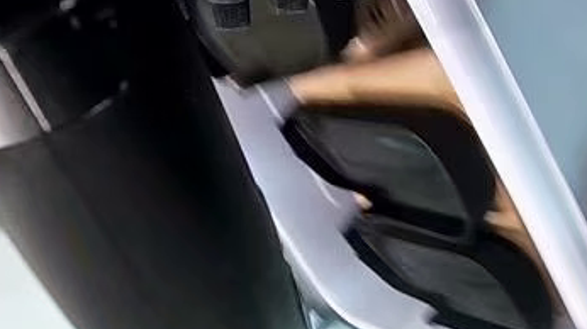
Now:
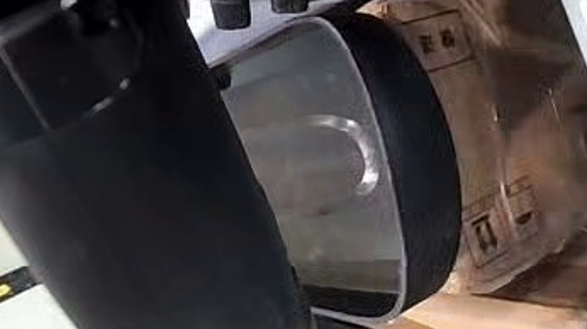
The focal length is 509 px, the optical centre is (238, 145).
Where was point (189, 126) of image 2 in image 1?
on the gripper
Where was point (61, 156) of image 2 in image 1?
on the gripper
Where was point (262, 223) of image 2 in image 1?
on the gripper
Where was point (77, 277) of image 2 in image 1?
on the gripper
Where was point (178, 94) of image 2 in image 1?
on the gripper
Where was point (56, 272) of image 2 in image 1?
on the gripper
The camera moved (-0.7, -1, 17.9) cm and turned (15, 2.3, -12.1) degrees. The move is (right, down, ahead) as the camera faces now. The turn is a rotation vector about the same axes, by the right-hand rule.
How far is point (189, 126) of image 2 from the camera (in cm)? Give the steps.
In image 1: it moves with the camera, so can't triangulate
Depth ≈ 6.9 cm
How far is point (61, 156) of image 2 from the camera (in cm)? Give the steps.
In image 1: it moves with the camera, so can't triangulate
Depth ≈ 6.3 cm
